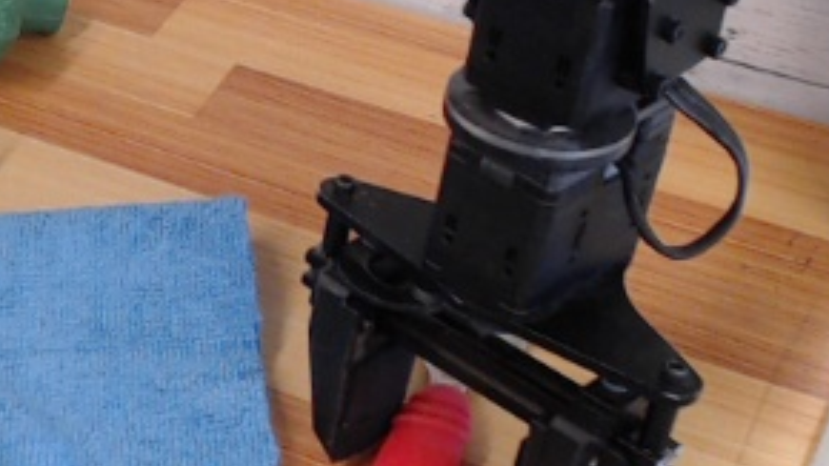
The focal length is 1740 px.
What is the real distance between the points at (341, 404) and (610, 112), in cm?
10.3
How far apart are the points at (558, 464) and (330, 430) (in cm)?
7.0
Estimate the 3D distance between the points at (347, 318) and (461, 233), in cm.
4.3
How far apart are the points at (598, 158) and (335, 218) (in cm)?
8.1
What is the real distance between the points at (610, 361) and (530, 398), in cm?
2.6
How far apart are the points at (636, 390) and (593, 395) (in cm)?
1.3
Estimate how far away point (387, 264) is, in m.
0.41
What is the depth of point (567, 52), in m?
0.34
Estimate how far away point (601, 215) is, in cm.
37.9
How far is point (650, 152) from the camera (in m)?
0.38
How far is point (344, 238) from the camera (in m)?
0.42
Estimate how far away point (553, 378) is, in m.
0.39
